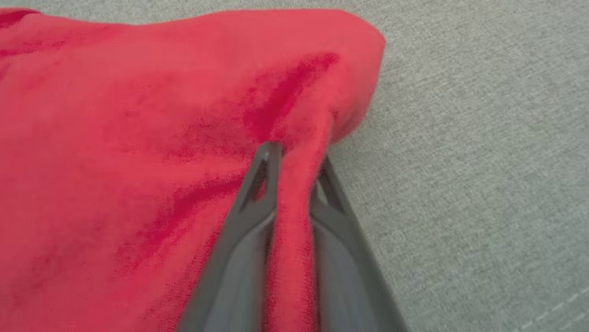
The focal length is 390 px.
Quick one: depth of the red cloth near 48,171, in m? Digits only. 0.110
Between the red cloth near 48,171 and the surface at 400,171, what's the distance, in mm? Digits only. 112
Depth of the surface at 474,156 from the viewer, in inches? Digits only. 5.5
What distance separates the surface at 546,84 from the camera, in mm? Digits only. 154
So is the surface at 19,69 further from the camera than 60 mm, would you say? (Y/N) Y
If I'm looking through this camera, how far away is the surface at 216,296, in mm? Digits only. 65
